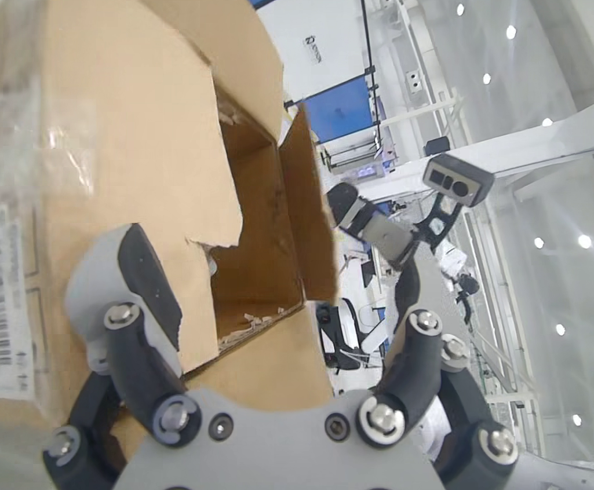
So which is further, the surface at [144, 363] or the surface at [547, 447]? the surface at [547, 447]
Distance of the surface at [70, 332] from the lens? about 0.10 metres
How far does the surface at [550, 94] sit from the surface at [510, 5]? about 2.35 metres
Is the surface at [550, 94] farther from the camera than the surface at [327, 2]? yes
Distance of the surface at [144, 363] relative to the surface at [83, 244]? about 0.07 metres
